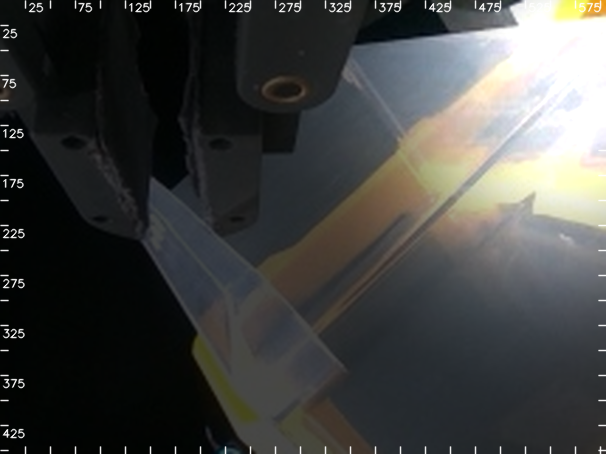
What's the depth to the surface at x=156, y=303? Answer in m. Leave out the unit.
1.272
